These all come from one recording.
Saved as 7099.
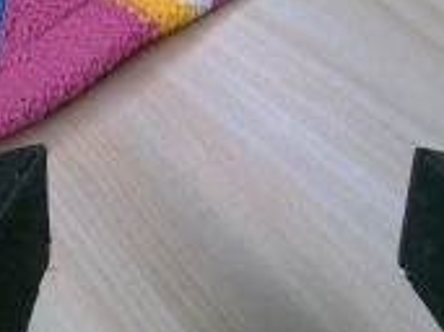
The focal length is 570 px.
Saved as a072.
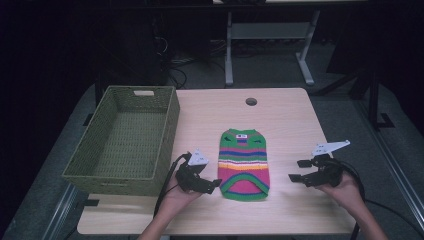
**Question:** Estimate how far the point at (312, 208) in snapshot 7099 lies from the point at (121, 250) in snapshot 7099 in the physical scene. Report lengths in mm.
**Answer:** 51 mm

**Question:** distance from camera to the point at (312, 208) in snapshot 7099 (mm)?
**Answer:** 147 mm

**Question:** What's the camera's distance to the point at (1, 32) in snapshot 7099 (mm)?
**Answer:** 171 mm

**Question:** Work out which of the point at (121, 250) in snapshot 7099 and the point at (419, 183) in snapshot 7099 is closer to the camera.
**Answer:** the point at (419, 183) in snapshot 7099

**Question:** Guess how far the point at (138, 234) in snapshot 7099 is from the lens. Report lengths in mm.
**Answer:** 149 mm

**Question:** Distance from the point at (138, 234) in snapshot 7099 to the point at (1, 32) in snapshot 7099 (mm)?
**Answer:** 80 mm

